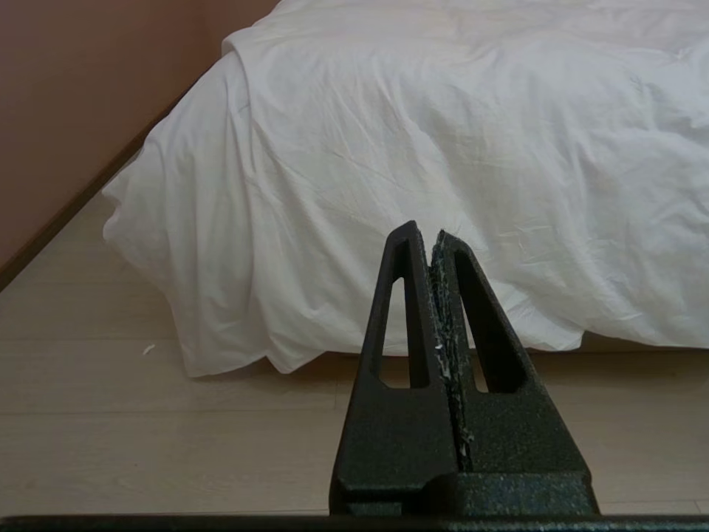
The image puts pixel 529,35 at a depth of twenty-nine inches.
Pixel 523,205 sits twenty-six inches from the camera.
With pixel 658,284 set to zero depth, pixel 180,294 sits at seven inches.
